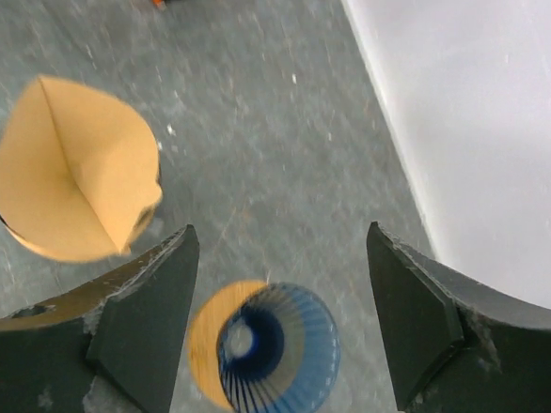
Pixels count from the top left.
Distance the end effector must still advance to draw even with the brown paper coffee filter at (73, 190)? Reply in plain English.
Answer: The approach-axis offset between the TCP and the brown paper coffee filter at (73, 190) is 0.119 meters.
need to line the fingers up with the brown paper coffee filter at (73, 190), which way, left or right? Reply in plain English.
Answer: Compared with the jaws, the brown paper coffee filter at (73, 190) is off to the left.
